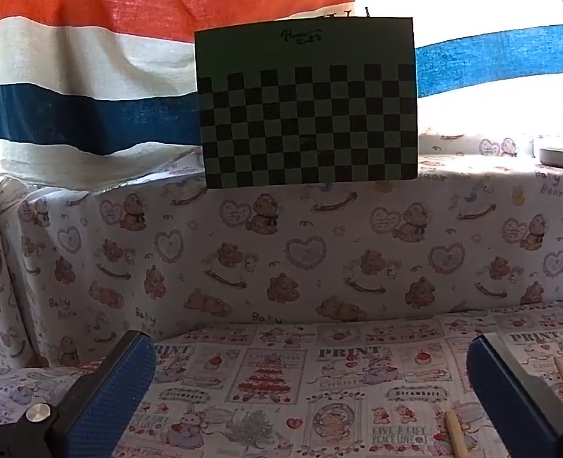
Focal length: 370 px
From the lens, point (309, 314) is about 35 centimeters away.
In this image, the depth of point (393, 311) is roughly 34 centimeters.
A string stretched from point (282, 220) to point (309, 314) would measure 10 centimeters.
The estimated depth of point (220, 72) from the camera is 27 centimeters.
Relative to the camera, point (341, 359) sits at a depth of 29 centimeters.
